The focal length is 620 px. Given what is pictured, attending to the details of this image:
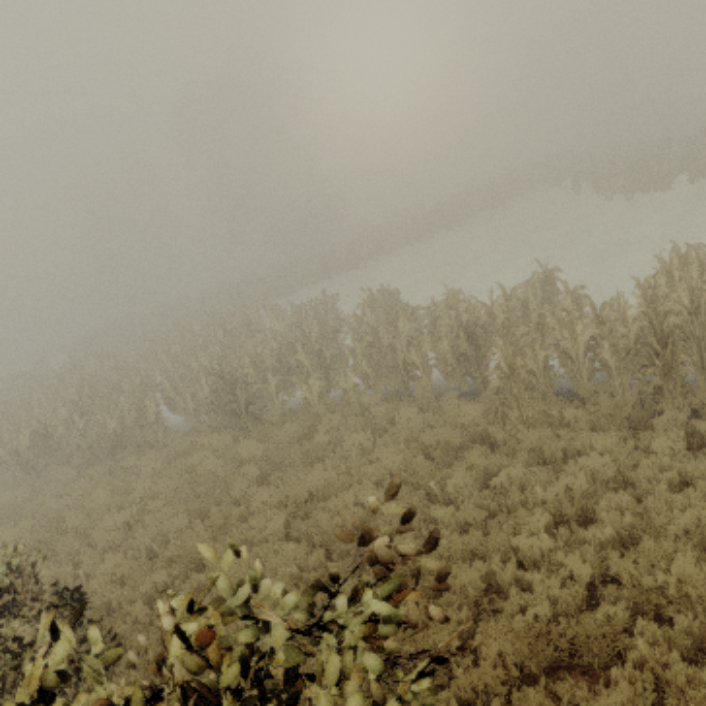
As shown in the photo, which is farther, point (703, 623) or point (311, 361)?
point (311, 361)

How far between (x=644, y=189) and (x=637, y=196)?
5.89 feet

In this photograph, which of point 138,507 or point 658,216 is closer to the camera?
point 138,507

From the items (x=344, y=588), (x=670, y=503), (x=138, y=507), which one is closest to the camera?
(x=670, y=503)

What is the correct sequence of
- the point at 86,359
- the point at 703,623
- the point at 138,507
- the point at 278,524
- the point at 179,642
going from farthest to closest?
the point at 86,359
the point at 138,507
the point at 278,524
the point at 703,623
the point at 179,642

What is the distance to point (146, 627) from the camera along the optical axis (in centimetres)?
859

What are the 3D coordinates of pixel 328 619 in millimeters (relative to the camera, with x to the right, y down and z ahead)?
(-118, 1253, 2817)

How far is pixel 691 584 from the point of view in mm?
5909

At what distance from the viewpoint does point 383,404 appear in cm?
1361

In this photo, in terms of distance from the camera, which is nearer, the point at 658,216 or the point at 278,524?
the point at 278,524

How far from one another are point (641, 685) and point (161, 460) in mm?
12811

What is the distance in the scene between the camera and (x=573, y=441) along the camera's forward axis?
9.41 m

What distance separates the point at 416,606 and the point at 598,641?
3.38 metres

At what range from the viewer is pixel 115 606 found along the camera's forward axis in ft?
29.4

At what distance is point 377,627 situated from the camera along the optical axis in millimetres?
2519
